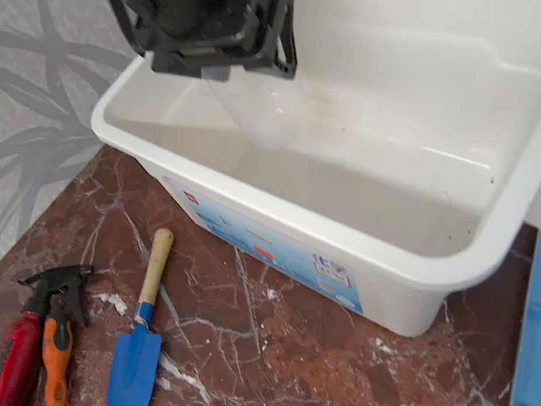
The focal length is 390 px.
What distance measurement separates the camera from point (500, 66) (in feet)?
1.150

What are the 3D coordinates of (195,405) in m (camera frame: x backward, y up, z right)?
(-0.356, -0.181, -0.073)

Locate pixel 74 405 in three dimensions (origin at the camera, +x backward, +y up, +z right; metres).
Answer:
(-0.380, -0.202, -0.208)

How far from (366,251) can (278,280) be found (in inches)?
8.08

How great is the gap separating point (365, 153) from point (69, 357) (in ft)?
1.297

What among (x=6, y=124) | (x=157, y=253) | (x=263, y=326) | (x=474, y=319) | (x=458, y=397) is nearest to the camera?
(x=458, y=397)

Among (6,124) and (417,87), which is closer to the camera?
(417,87)

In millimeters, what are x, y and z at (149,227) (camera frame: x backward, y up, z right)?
(-488, -30, -156)

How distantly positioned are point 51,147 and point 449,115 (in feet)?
1.806

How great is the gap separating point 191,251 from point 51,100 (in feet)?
1.106

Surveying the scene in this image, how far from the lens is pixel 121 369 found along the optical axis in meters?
0.385

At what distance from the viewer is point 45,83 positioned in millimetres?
565

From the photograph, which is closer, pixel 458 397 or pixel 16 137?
pixel 458 397

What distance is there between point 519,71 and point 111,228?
17.72 inches

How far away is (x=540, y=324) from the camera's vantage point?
0.331 meters

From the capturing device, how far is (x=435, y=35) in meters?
0.363

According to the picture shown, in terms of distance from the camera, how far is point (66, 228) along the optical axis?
524 mm

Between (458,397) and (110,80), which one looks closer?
(458,397)

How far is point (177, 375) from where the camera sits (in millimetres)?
375

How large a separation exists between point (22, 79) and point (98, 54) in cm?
12.4

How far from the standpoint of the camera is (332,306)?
381 mm

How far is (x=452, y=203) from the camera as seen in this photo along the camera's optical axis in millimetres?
408

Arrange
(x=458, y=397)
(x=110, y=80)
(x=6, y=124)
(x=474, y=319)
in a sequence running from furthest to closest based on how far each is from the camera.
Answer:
1. (x=110, y=80)
2. (x=6, y=124)
3. (x=474, y=319)
4. (x=458, y=397)
